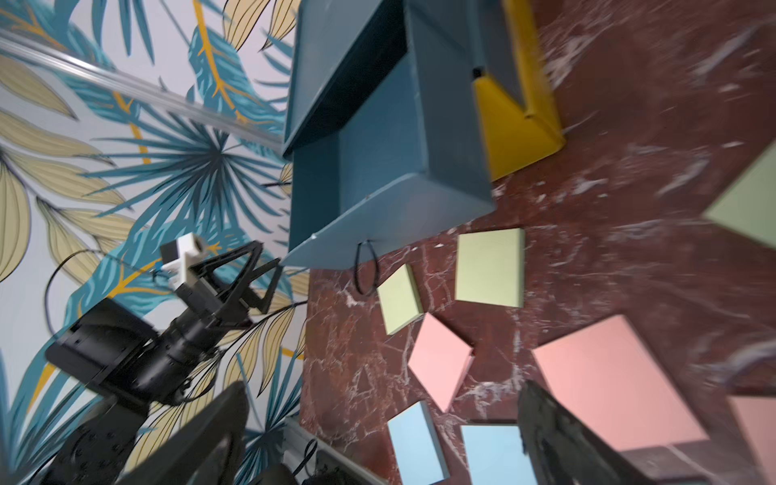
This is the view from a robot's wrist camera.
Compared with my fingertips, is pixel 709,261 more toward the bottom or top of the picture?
top
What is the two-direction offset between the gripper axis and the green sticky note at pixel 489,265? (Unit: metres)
right 0.12, then down 0.08
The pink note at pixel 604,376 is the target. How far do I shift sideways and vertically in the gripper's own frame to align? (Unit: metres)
right 0.17, then down 0.10
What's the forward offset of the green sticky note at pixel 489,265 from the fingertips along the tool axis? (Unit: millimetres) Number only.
205
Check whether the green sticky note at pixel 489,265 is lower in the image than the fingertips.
no
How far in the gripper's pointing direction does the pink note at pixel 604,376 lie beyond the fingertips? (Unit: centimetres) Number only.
9
